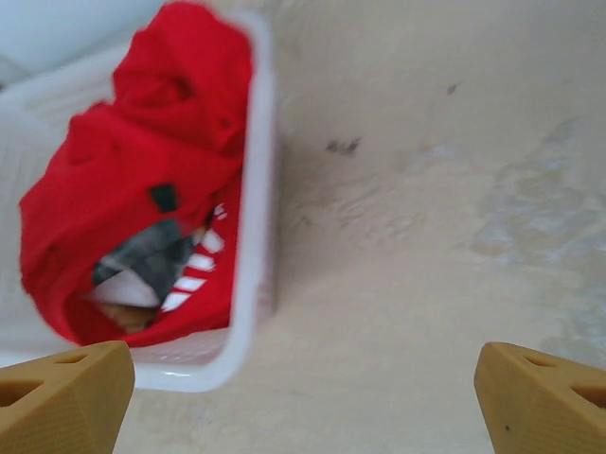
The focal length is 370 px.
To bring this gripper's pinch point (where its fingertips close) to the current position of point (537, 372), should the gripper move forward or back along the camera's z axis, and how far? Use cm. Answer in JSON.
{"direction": "back", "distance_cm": 2.0}

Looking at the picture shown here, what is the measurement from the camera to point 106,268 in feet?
0.792

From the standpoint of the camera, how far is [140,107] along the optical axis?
241 mm

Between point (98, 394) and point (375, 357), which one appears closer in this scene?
point (98, 394)

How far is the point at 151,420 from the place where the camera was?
0.338 metres

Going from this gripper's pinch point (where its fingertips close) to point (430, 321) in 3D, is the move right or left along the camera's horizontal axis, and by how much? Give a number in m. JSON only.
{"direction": "right", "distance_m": 0.093}

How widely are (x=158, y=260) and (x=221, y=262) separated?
1.63 inches

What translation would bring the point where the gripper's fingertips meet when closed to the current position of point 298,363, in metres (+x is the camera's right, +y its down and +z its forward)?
(-0.002, 0.078, 0.205)

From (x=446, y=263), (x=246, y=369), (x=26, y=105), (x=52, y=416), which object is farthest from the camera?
(x=26, y=105)

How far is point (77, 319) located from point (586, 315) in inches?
12.97

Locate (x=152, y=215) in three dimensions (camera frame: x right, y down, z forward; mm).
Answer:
(-91, -6, 230)

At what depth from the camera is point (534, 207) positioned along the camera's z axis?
260 millimetres

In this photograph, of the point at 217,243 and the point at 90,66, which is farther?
the point at 90,66

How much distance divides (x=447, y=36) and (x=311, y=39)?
13.2 cm

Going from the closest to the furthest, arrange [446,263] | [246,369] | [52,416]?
[52,416] < [446,263] < [246,369]

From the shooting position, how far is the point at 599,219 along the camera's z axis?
244 mm

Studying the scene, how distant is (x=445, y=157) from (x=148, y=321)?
261 millimetres

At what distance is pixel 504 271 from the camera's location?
258 millimetres

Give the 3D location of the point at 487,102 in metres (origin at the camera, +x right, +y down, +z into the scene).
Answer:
(0.147, -0.096, 0.292)

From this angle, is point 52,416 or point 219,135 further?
point 219,135

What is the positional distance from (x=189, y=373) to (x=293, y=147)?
0.720 ft

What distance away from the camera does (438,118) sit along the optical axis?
30.4 centimetres

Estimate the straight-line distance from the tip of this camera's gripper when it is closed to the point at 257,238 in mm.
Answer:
133

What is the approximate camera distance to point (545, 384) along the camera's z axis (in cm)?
7.0

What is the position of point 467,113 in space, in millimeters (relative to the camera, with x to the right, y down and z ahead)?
(133, -89, 296)

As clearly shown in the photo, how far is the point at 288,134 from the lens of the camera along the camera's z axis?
359mm

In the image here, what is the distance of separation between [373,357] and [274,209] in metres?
0.151
